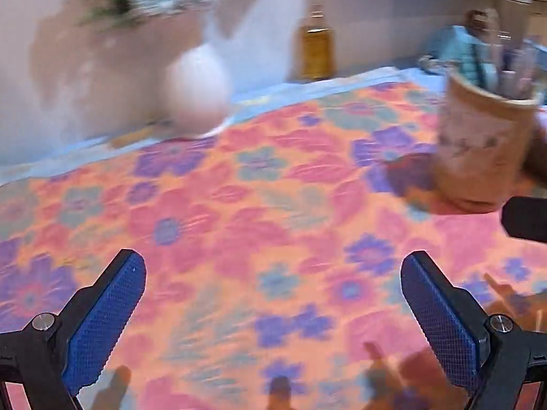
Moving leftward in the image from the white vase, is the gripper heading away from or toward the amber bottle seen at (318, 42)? away from
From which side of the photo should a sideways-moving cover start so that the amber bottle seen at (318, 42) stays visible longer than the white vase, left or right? left
